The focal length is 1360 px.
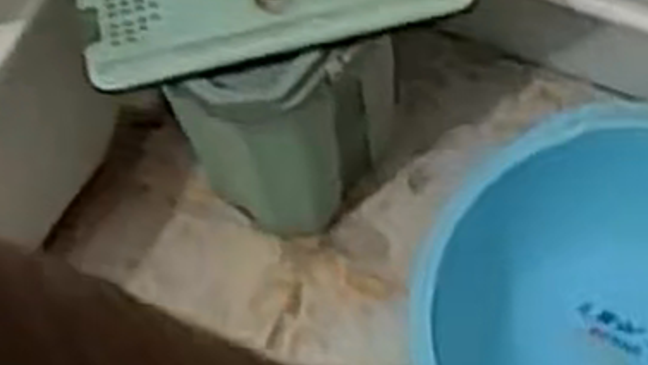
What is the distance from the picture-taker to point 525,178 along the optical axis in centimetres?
133.8

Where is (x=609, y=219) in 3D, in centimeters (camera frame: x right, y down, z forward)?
(27.4, 3.6, 129.6)

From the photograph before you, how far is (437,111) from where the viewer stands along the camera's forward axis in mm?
1532

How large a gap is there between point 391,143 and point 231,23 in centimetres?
42.3

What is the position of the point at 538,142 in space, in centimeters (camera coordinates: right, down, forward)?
(21.2, -4.0, 133.4)

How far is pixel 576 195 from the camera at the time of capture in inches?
51.79

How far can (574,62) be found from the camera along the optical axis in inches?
59.01

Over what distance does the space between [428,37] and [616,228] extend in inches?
14.13

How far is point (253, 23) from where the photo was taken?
1.142 metres

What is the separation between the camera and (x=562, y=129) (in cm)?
132.3

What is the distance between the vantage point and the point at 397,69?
1.531 meters

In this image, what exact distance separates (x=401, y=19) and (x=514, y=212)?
292 millimetres

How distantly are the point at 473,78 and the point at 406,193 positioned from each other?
15.8 cm

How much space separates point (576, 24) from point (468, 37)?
0.130 metres

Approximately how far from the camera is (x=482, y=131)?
1528 millimetres

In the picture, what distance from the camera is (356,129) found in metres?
1.253

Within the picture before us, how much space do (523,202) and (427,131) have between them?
0.724ft

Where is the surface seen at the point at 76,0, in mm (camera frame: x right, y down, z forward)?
(-210, -154, 1159)
